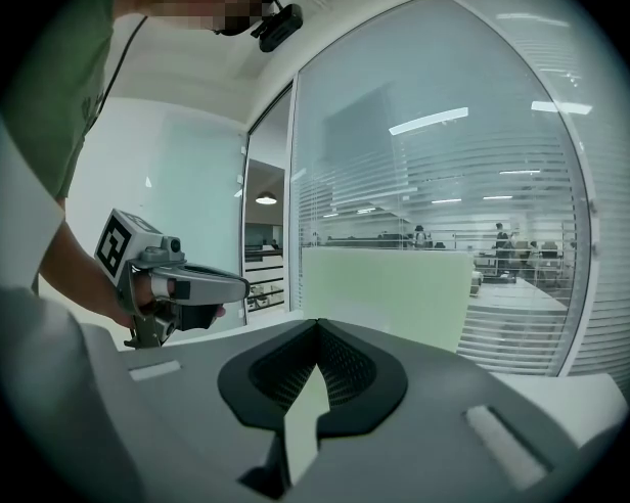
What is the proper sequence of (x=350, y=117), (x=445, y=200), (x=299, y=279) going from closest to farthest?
(x=445, y=200) < (x=350, y=117) < (x=299, y=279)

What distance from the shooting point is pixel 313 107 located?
0.643m

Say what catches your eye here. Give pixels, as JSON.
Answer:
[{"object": "panel", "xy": [386, 295]}]

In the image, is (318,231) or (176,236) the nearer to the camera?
(318,231)

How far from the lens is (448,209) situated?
0.317m

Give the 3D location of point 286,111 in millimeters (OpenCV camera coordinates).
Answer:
(-278, -1321, 1143)

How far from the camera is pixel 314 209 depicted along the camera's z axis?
67.7cm

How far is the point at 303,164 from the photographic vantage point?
2.344 ft

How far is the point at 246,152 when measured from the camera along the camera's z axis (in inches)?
57.09

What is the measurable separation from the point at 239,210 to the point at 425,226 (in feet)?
5.210

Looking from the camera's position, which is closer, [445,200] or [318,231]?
[445,200]

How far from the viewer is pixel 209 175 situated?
4.039 feet

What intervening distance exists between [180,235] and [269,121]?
1415mm

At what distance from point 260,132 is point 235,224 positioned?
1091mm

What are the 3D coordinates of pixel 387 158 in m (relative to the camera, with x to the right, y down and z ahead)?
(0.233, -0.300, 0.425)

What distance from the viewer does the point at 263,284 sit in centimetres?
196.5

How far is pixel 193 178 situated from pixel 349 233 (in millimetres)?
1512

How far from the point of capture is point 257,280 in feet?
6.393
